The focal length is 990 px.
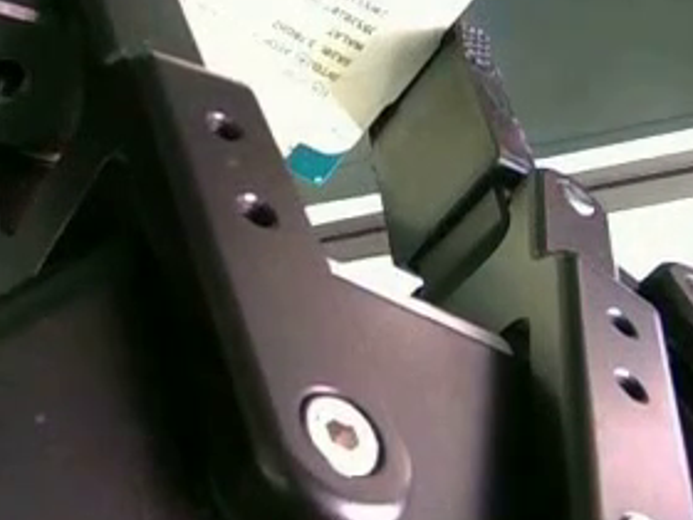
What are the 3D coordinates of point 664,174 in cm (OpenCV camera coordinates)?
(6.9, -1.9, 23.0)

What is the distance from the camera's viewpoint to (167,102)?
81 millimetres

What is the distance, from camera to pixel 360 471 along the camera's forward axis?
0.063m

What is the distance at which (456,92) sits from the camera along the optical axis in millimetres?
130

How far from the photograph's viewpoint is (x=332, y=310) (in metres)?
0.075

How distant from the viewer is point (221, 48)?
0.432 ft

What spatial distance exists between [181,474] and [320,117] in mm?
84

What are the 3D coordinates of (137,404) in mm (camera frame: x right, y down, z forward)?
(-14, 10, 64)

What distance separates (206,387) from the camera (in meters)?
0.065

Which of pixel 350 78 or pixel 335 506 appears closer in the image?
pixel 335 506

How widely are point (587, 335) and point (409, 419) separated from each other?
0.021 metres

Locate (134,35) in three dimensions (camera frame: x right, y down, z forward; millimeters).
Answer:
(-20, -21, 91)

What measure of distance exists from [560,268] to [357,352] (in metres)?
0.031

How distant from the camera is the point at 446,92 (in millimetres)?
132

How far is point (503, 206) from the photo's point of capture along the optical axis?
114 millimetres

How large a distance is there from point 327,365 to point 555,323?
29 millimetres

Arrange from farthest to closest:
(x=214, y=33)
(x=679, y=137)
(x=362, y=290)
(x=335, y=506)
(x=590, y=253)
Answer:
(x=679, y=137)
(x=214, y=33)
(x=590, y=253)
(x=362, y=290)
(x=335, y=506)

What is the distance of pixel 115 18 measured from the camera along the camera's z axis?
92mm

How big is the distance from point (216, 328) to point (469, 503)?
2.3 centimetres

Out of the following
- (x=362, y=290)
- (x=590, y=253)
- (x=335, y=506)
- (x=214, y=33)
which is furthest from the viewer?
(x=214, y=33)

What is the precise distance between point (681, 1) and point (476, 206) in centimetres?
18.7

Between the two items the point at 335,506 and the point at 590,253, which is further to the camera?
the point at 590,253

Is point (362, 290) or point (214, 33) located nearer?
point (362, 290)
